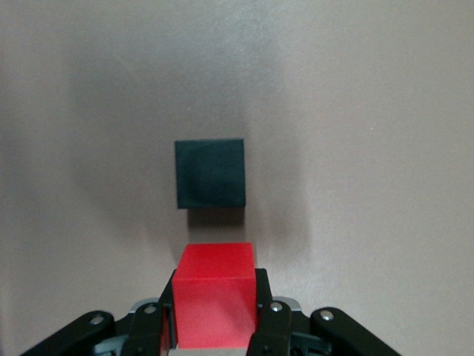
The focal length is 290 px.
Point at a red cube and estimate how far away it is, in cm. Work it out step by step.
Location: (215, 293)
Opposite edges: (173, 297), (256, 295)
Apparent size = √((256 − 173)² + (297 − 295)²) = 83 px
Physical size ≈ 3.5 cm
Distance = focal length × physical size / apparent size = 290 × 3.5 / 83 = 12.2 cm
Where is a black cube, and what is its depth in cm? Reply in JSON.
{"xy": [209, 173], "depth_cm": 14.3}
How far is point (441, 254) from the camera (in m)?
0.180
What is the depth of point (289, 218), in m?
0.181
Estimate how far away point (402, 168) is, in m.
0.179
